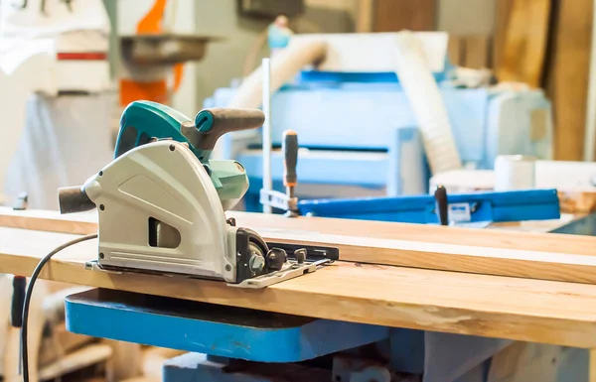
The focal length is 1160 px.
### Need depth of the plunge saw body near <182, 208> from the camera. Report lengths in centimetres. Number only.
153.3

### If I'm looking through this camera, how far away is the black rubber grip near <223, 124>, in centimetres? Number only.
157.2

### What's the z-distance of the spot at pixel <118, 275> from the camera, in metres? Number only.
1.601

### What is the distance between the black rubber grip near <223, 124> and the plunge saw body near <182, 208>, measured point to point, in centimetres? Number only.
13.1

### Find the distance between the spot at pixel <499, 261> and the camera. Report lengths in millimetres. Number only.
1594

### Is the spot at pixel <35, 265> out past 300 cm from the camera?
No

